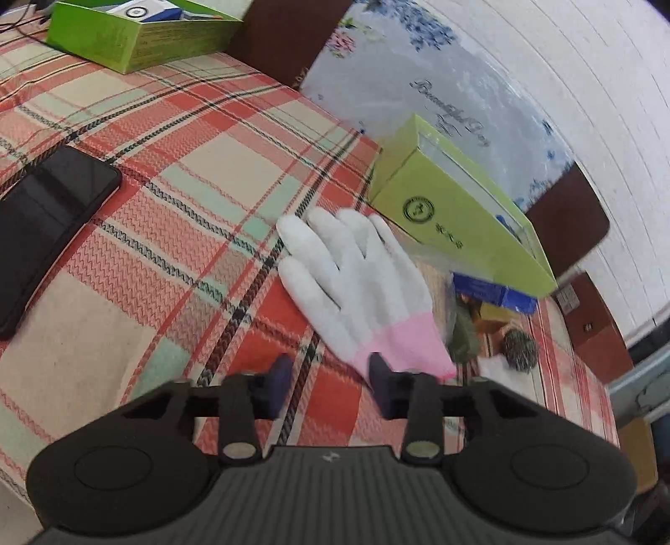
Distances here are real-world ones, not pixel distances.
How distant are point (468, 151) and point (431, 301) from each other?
15.14 inches

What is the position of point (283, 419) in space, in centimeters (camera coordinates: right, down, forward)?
(-2.5, 7.4, 15.6)

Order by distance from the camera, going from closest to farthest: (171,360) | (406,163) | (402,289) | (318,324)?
1. (171,360)
2. (318,324)
3. (402,289)
4. (406,163)

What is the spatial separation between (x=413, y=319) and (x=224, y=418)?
0.172 metres

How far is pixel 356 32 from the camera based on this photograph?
1.243 ft

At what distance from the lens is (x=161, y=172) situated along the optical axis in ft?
0.665

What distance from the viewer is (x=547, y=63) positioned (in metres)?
0.337

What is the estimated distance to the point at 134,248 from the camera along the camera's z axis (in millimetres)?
161

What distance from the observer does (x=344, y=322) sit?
0.689 feet

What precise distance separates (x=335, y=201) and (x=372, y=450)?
0.277m

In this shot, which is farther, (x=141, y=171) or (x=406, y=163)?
(x=406, y=163)

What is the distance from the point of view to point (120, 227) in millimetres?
162

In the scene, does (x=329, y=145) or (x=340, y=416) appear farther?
(x=329, y=145)

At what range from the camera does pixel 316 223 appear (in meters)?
0.248

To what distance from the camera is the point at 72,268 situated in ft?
0.431

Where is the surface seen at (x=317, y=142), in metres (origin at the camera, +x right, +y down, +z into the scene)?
(-0.016, -0.179, 0.367)

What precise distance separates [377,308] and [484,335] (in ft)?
0.603

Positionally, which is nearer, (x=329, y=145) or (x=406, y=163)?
(x=406, y=163)

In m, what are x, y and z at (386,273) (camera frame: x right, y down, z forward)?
(0.042, -0.008, 0.231)

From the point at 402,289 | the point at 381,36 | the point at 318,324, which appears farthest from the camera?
the point at 381,36

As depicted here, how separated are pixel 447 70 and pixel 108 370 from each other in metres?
0.561

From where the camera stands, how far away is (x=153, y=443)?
55mm

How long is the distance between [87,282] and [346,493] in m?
0.166
